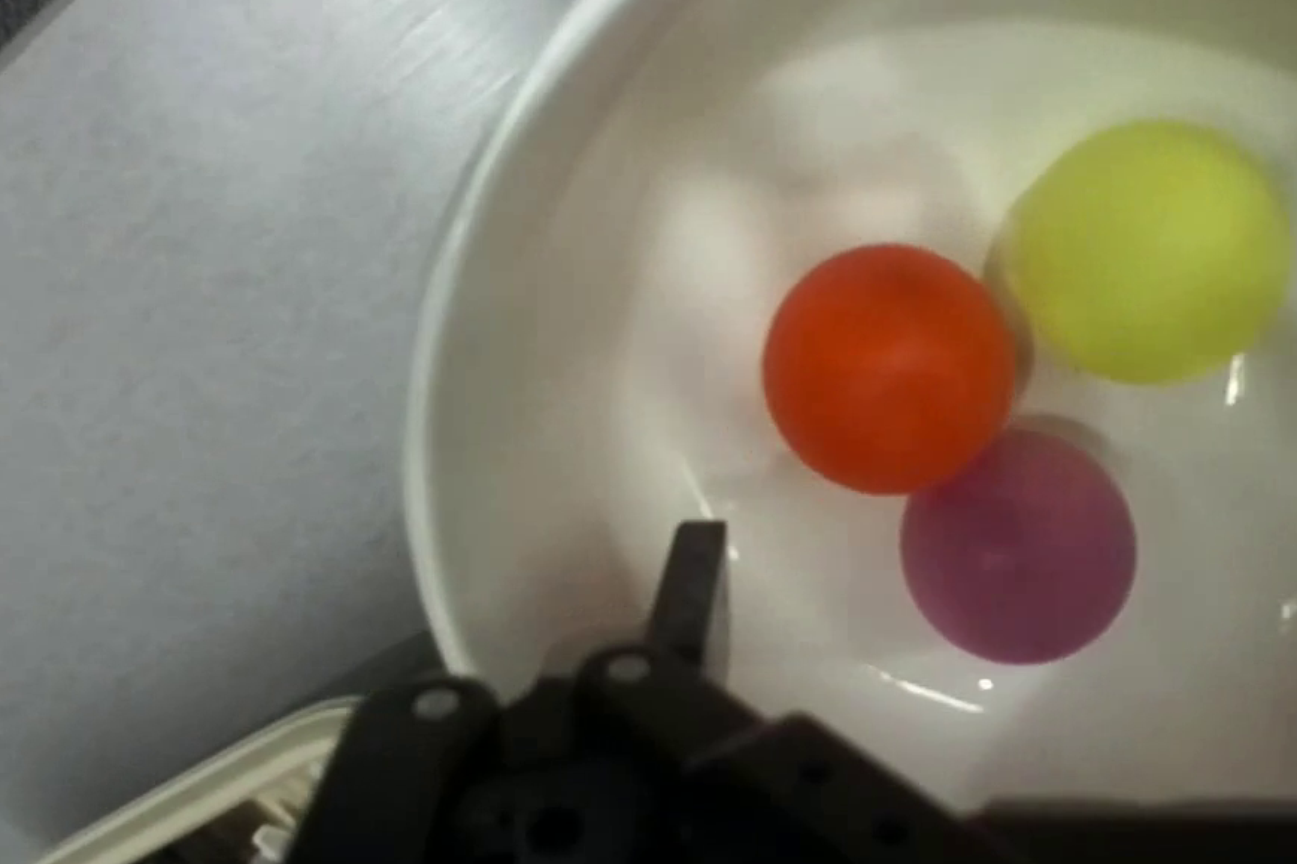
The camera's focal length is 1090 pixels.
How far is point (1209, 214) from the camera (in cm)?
15.4
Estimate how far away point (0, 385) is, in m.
0.210
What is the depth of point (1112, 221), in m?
0.160
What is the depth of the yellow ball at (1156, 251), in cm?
16.1
